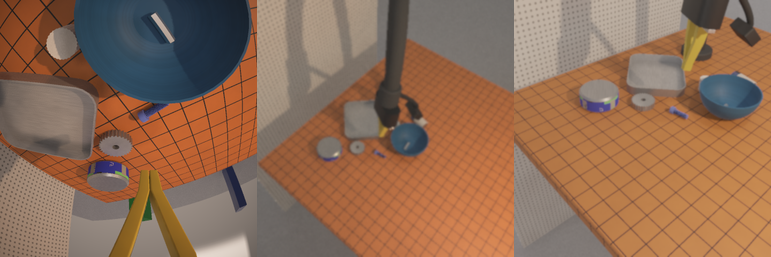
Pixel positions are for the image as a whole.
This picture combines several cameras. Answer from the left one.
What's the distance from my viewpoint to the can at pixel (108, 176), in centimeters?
25.4 centimeters

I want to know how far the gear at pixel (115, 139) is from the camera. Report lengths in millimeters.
218 millimeters

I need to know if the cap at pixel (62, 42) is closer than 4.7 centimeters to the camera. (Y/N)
N

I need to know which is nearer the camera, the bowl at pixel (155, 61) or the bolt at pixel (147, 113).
The bowl

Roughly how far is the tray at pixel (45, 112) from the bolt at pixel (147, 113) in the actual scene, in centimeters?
14.4 centimeters

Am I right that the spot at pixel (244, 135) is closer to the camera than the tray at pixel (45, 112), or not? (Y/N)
N

